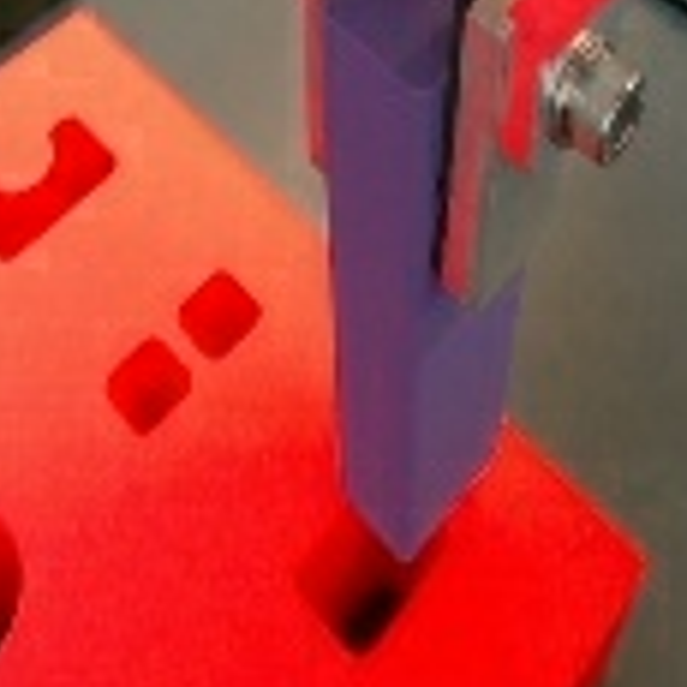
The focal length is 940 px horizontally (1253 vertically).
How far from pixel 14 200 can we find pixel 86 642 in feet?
0.373

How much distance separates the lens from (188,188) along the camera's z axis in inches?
10.98

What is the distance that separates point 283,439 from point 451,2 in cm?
12.6

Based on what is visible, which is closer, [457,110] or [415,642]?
[457,110]

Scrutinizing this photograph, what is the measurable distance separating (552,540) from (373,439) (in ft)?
0.223

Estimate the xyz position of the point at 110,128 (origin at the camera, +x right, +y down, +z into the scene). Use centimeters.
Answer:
(-7.2, -5.0, 29.1)

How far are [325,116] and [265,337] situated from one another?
4.79 inches

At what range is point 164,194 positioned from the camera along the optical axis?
278 millimetres

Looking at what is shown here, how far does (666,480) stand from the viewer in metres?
0.288

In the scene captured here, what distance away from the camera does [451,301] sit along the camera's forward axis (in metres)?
0.151

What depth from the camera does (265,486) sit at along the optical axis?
0.232 m

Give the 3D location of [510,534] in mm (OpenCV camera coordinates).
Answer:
(41, 35, 226)

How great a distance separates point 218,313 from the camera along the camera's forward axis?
0.269m

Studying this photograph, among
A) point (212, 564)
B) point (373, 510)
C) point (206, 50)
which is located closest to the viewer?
point (373, 510)

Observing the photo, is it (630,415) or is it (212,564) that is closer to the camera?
(212,564)

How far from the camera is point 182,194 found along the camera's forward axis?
27.8 cm

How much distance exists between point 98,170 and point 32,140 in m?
0.020

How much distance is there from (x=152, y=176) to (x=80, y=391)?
0.197 feet

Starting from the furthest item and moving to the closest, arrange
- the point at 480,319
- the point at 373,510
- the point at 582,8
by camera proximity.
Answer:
the point at 373,510 → the point at 480,319 → the point at 582,8

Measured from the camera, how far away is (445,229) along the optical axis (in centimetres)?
13.3

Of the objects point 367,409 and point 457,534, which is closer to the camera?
point 367,409

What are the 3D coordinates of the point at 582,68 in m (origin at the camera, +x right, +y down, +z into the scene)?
(0.027, -0.023, 0.105)

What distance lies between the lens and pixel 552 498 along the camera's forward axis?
23.0 centimetres
